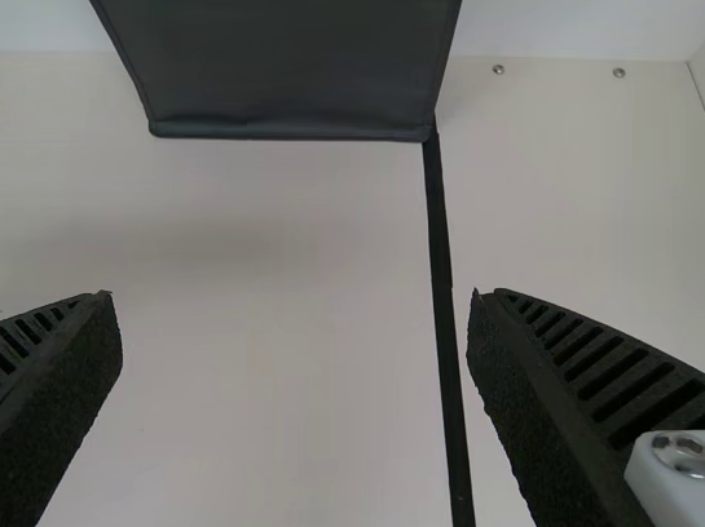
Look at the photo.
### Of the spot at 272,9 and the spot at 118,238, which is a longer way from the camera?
spot at 118,238

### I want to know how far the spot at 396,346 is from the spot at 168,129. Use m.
0.324

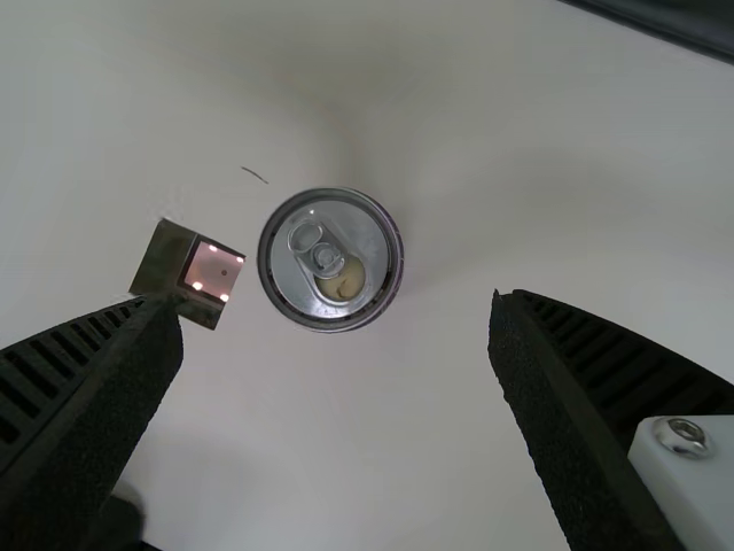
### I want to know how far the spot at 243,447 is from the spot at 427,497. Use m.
0.136

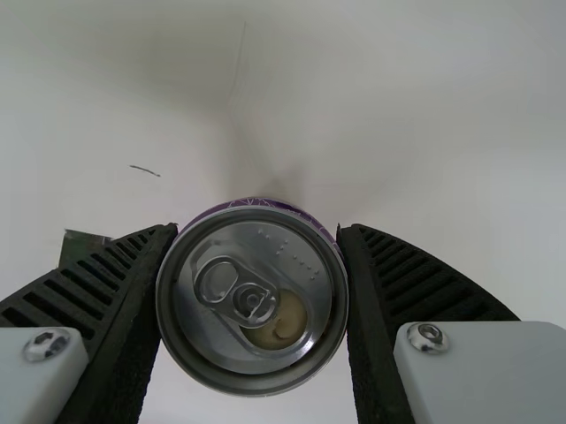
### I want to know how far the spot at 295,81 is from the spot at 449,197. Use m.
0.151

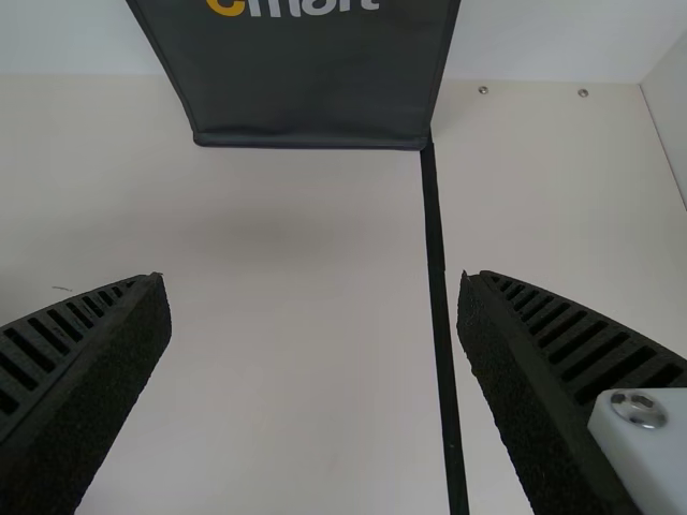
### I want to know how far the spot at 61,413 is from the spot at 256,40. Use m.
0.412

